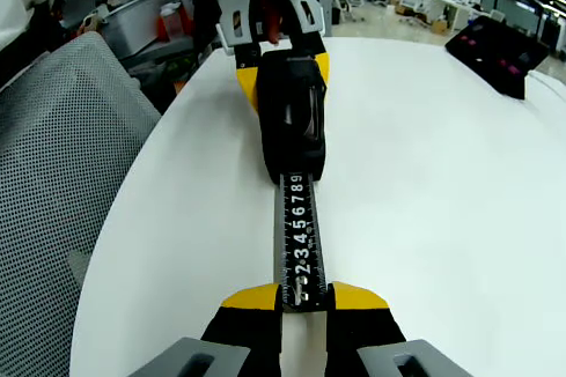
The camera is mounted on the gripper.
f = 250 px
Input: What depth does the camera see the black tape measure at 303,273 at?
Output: The distance between the camera and the black tape measure at 303,273 comes out to 0.12 m.
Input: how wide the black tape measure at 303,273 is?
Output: The black tape measure at 303,273 is roughly 0.02 m across.
